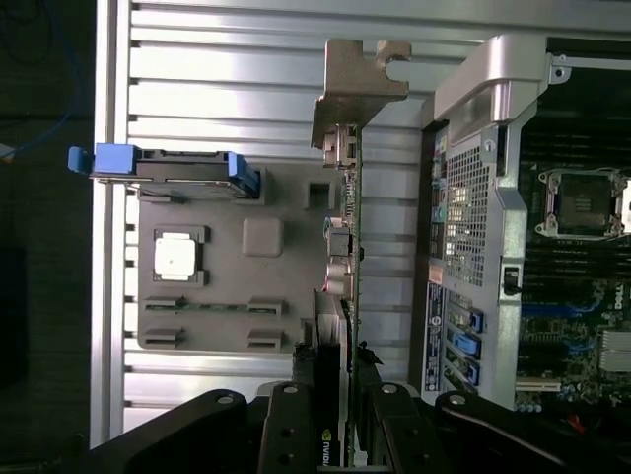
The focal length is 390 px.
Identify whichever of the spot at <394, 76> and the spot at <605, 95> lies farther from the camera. The spot at <394, 76>
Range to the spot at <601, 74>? 278 mm
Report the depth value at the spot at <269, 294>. 428 mm
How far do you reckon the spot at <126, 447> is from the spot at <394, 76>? 435 mm
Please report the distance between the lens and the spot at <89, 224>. 1247 mm
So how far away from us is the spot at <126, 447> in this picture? 77 mm
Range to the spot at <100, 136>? 419 mm
